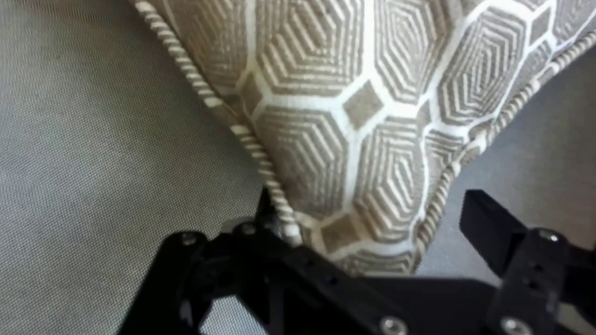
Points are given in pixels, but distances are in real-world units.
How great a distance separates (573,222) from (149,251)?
0.919 feet

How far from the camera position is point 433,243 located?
22.1cm

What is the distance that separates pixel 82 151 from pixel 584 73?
361 mm

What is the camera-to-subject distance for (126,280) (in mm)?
190

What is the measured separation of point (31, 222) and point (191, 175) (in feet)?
0.288

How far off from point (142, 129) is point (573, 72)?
31.8cm

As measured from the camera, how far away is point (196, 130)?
21.3 cm

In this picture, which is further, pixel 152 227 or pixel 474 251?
pixel 474 251

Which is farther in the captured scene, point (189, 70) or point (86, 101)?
point (86, 101)

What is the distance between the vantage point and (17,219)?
18.8 centimetres

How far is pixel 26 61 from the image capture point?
0.667ft

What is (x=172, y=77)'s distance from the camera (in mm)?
217

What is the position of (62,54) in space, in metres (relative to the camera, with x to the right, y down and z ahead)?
(-0.144, -0.069, 0.208)

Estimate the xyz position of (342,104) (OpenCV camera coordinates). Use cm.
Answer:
(1.5, -2.3, 12.1)

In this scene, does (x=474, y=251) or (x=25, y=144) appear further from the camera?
(x=474, y=251)

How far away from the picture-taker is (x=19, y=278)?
0.598 ft

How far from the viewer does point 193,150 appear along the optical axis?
0.210m
